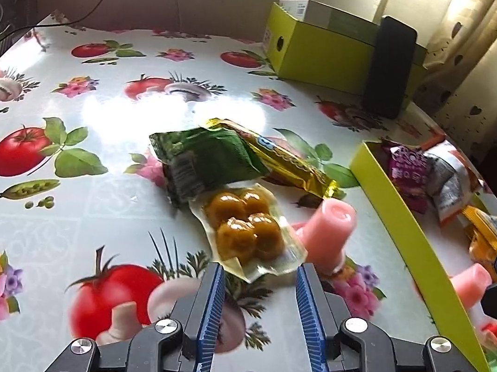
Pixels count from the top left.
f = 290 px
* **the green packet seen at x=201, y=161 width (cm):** 6
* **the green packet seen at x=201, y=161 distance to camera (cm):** 20
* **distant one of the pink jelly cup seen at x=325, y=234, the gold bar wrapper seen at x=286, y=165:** gold bar wrapper
